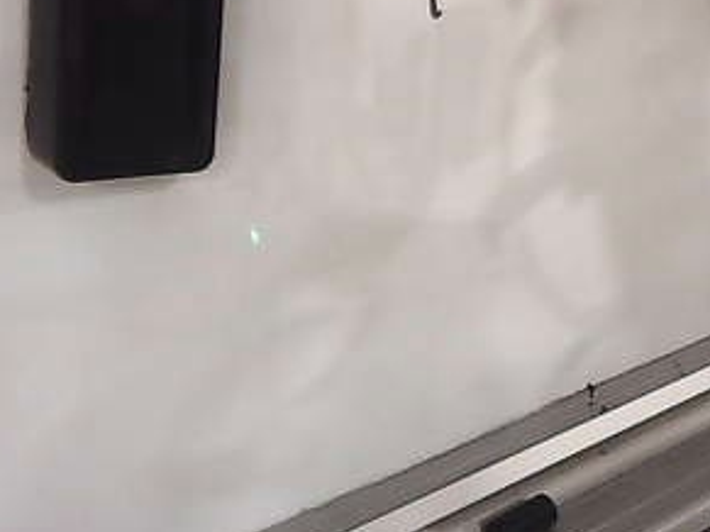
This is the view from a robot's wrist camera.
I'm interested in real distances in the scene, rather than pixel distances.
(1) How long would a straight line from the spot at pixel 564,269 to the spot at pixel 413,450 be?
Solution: Straight line: 0.105 meters.
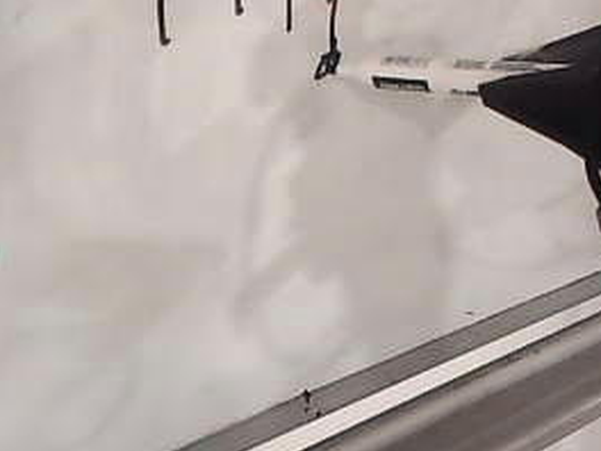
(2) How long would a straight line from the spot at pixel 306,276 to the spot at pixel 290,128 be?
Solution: Straight line: 0.083 meters.
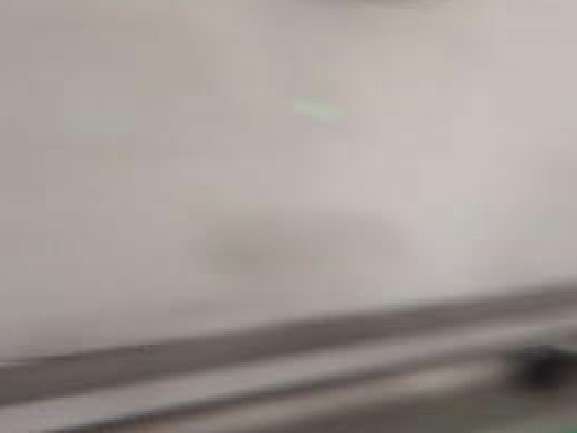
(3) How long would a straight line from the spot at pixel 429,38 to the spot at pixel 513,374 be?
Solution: Straight line: 0.197 meters.
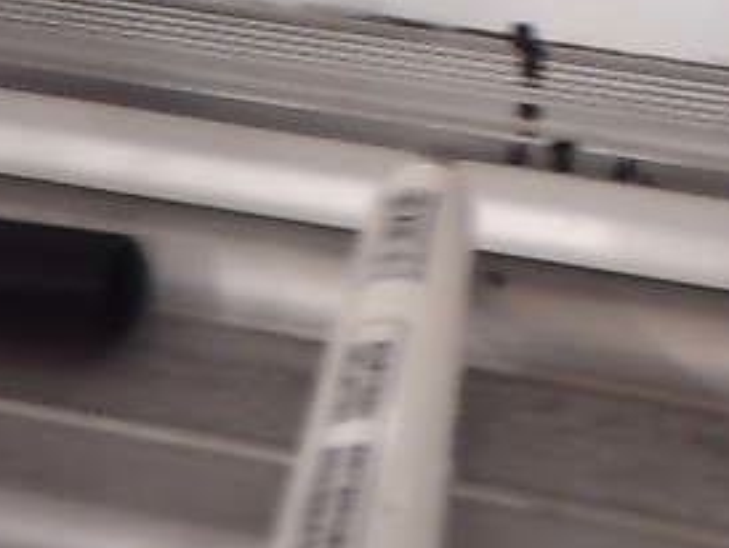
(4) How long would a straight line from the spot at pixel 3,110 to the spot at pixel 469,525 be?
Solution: Straight line: 0.098 meters.
